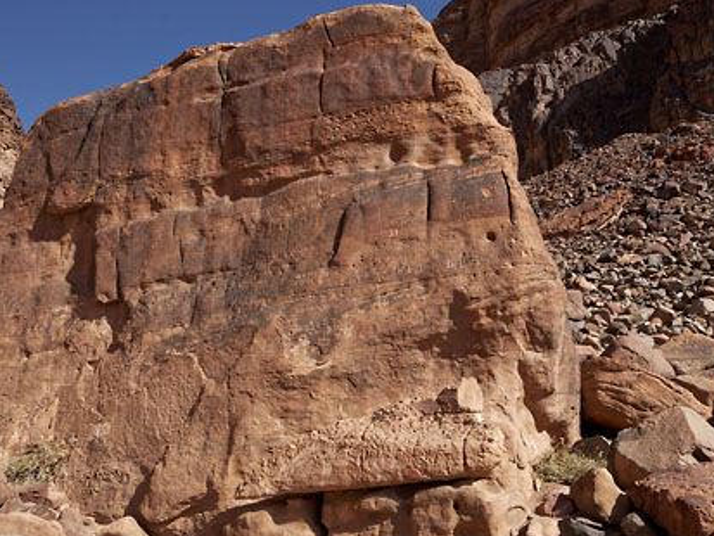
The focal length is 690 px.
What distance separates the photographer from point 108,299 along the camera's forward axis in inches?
289

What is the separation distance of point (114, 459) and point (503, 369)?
3671 millimetres

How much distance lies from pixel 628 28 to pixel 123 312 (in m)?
38.7

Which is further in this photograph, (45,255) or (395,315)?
(45,255)

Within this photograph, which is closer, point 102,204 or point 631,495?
point 631,495

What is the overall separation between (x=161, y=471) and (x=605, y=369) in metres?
4.36

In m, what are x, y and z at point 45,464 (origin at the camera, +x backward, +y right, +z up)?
(-6.51, -2.98, -1.88)

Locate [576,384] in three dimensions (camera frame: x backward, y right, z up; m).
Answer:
(-6.31, 2.01, -1.07)

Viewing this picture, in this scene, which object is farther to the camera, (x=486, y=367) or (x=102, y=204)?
(x=102, y=204)

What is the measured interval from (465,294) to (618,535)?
210 cm

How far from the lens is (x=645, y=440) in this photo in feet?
17.4

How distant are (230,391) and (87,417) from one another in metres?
1.73

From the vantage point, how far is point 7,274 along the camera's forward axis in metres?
8.05

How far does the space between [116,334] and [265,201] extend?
214cm

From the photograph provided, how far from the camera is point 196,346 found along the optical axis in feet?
21.5

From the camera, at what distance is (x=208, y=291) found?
6855 mm

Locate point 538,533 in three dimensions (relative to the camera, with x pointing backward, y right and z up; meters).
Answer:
(-4.54, 1.20, -1.76)

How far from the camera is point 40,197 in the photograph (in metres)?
8.36

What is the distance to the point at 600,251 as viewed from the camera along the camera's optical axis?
16585 mm

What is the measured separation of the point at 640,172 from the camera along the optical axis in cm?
2385

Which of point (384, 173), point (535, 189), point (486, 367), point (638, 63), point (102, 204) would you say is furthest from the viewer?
point (638, 63)

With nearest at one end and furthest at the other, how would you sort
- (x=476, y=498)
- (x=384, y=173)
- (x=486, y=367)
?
(x=476, y=498) → (x=486, y=367) → (x=384, y=173)

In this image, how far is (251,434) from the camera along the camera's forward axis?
5752mm
